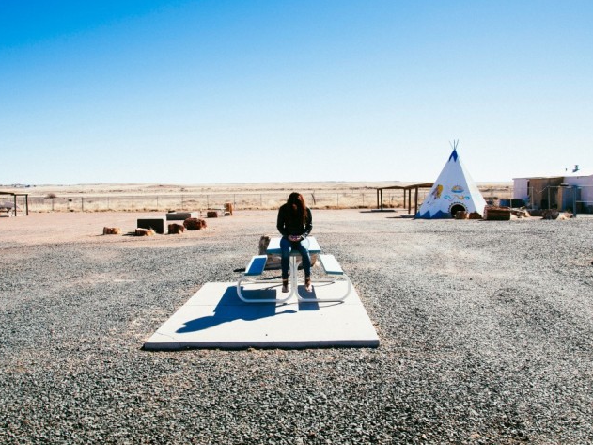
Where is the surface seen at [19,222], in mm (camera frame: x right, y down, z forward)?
(-15284, 12, 28206)

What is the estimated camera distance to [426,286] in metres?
8.44

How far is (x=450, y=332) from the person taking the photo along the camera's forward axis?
18.9 feet

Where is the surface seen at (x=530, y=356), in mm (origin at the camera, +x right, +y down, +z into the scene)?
(2301, 1313, 4971)

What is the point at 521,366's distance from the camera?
15.4 feet

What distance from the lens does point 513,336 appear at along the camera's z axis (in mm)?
5628

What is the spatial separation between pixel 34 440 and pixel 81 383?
969 mm

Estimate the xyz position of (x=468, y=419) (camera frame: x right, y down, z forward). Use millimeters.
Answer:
(1236, 1411, 3624)

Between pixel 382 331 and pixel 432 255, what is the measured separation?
22.5 ft

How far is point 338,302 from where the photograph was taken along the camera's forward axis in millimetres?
6977

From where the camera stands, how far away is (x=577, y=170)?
108 ft

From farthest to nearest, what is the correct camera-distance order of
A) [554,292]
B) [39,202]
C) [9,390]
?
[39,202] > [554,292] > [9,390]

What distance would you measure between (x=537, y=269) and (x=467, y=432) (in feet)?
24.9

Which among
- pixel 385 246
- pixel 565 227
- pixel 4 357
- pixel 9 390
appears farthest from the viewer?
pixel 565 227

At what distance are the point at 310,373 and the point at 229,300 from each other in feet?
9.71

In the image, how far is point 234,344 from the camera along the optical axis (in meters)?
5.21

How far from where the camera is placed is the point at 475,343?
5330mm

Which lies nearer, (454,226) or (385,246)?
(385,246)

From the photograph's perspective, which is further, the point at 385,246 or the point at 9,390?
the point at 385,246

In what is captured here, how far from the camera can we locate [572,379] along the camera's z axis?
14.3 feet

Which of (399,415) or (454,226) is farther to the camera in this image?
(454,226)

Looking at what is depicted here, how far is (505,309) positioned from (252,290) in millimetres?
3661

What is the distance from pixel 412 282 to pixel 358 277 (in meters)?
1.02
